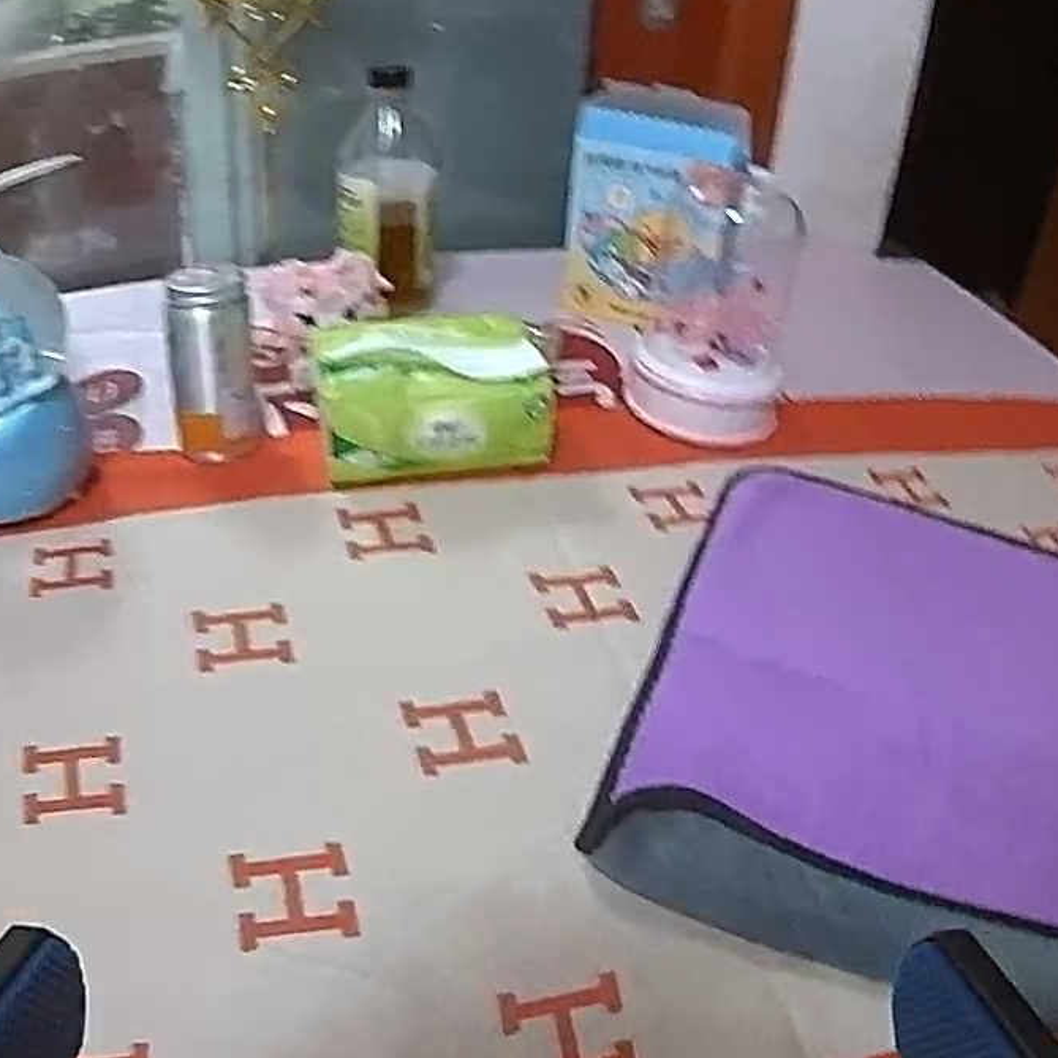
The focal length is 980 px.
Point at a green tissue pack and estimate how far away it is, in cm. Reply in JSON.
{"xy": [453, 392], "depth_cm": 53.5}
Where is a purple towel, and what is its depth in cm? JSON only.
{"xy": [900, 699], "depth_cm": 45.7}
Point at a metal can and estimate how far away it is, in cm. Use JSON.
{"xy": [207, 301], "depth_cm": 51.3}
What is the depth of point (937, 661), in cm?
47.9
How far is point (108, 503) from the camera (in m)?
0.541
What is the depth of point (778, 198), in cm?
54.1
